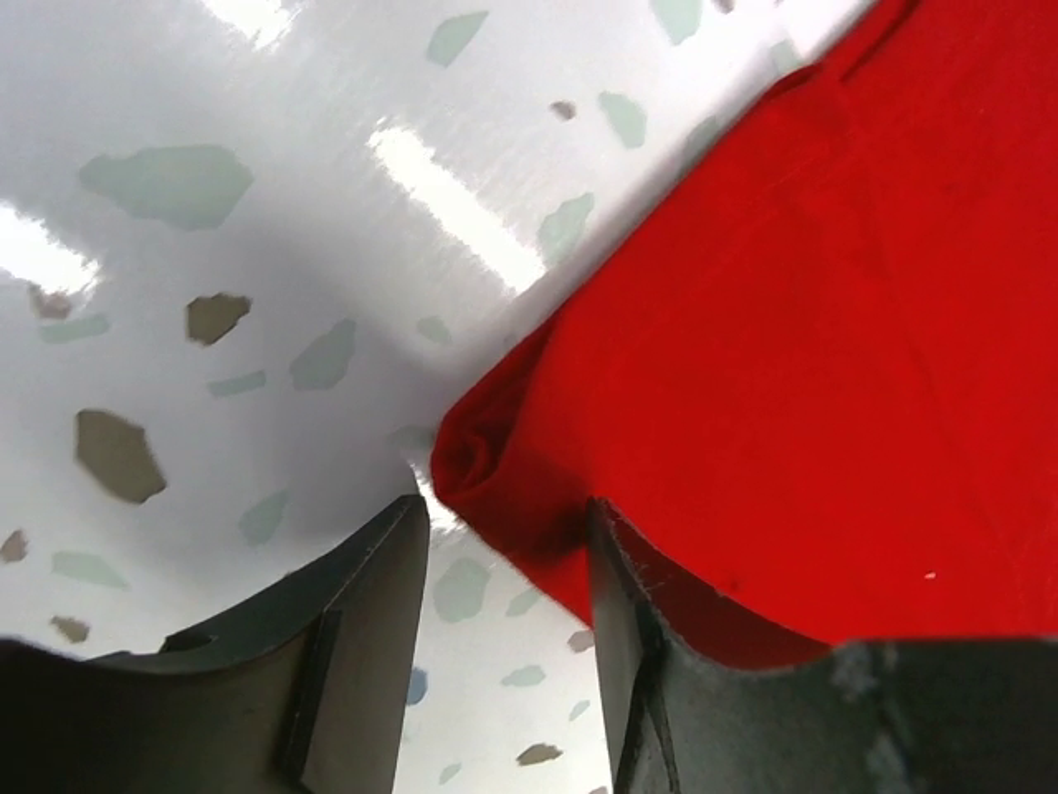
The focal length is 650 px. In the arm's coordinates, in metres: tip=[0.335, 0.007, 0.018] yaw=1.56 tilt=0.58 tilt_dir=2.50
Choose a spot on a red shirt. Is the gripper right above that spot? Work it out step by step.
Red shirt: at (794, 298)
Going straight down, the gripper lands at: (495, 495)
Offset right in the image ≈ 0.086 m
Offset up in the image ≈ 0.041 m
Image right, in the arm's axes = (cos(yaw), sin(yaw)) = (cos(1.56), sin(1.56)) = (0.011, 1.000)
Image up, in the arm's axes = (-sin(yaw), cos(yaw)) = (-1.000, 0.011)
Move = offset right · image right + offset up · image up = 0.086 · (0.011, 1.000) + 0.041 · (-1.000, 0.011) = (-0.040, 0.086) m
Target = tip + move = (0.335, 0.007) + (-0.040, 0.086) = (0.295, 0.093) m
Length of the move = √((-0.040)² + 0.086²) = 0.095 m
Lined up (within 0.02 m)? 0.095 ≥ 0.02, so no
